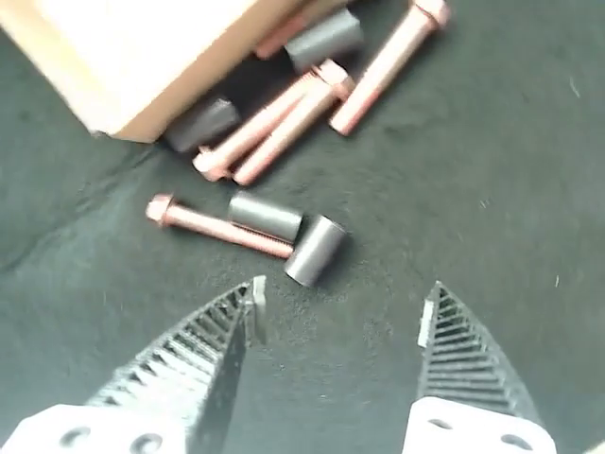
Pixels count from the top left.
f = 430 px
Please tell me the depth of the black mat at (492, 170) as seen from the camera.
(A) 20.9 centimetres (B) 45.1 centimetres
A
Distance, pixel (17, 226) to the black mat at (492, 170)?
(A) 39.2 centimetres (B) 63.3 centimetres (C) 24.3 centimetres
C
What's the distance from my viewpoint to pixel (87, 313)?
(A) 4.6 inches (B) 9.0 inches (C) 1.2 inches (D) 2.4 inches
B
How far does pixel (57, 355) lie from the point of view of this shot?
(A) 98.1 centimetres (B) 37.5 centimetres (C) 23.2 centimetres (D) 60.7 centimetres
C
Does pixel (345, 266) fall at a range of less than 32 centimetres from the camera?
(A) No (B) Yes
B
